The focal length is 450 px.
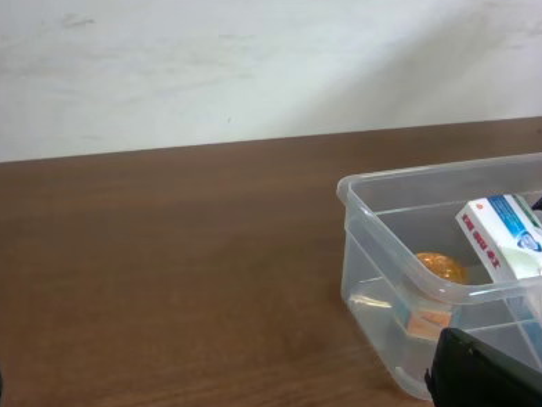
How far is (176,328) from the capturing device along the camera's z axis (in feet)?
1.09

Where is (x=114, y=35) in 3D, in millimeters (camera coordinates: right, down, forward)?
(-193, -207, 530)

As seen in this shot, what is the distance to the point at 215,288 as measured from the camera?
1.220ft

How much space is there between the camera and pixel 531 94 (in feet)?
2.46

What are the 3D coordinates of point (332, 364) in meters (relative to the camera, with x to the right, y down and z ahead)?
(0.041, 0.109, 0.312)

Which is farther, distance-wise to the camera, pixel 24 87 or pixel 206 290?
pixel 24 87

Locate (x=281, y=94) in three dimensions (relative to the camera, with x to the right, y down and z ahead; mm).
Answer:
(13, -152, 630)

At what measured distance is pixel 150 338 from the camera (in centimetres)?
32.2

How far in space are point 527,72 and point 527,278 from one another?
0.59m

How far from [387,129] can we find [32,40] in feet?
1.66

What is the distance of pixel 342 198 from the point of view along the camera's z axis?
32.6 centimetres

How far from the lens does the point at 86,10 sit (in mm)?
507

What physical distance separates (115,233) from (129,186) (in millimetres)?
101

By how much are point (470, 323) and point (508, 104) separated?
60.0cm

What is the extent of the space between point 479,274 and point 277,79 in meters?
0.36

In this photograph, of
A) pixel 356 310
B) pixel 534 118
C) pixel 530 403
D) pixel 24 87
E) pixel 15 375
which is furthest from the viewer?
pixel 534 118

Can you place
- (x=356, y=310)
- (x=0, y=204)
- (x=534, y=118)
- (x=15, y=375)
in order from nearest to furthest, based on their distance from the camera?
(x=15, y=375), (x=356, y=310), (x=0, y=204), (x=534, y=118)

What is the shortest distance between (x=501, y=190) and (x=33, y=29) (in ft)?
1.69

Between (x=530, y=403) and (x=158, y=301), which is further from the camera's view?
(x=158, y=301)

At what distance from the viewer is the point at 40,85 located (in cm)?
53.2

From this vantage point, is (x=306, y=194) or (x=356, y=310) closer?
(x=356, y=310)

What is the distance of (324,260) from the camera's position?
1.351 ft

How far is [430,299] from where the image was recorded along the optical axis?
25.7 centimetres
